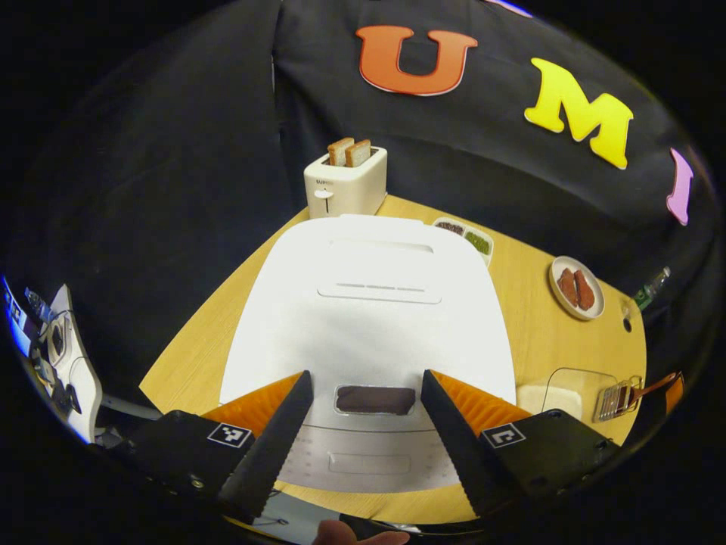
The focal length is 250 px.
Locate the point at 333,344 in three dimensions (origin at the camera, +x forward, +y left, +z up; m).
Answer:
(0.170, 0.022, -0.060)

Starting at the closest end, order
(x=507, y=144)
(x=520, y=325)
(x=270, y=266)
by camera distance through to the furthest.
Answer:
1. (x=270, y=266)
2. (x=520, y=325)
3. (x=507, y=144)

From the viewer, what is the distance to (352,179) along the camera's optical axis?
378 mm

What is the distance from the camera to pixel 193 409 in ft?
0.783

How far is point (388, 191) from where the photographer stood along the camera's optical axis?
686mm

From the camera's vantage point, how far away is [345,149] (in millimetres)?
397

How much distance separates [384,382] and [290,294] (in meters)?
0.110

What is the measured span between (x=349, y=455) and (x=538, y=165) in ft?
2.362

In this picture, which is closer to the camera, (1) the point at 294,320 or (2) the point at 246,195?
(1) the point at 294,320

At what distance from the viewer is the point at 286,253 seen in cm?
22.5

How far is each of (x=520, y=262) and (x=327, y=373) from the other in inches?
20.87

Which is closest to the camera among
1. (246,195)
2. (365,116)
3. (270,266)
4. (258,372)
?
(258,372)

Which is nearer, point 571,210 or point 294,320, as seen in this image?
point 294,320

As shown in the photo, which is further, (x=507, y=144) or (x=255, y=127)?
(x=255, y=127)

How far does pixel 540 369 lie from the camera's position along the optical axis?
0.294m

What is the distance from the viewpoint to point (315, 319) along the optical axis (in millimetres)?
182

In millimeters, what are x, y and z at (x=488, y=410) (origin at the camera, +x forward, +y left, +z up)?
(87, -60, -76)

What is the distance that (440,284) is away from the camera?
8.23 inches

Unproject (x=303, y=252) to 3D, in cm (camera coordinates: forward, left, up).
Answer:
(22.8, 5.8, 2.2)

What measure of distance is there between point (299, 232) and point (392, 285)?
0.384 feet

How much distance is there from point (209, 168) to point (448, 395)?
2.475 feet

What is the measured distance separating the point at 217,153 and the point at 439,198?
65.9 cm

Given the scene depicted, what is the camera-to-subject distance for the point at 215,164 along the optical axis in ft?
1.731
